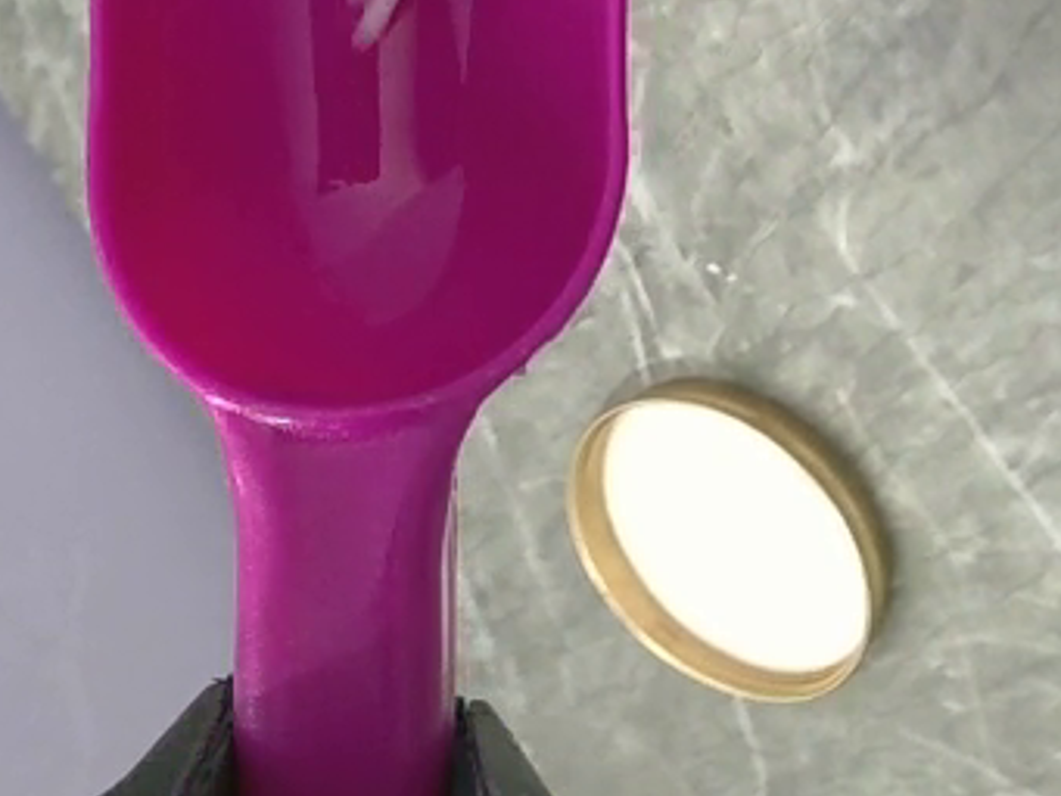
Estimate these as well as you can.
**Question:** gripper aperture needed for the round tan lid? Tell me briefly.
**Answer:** Something like 85 millimeters.

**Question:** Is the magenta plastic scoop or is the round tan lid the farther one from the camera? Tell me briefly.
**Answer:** It's the round tan lid.

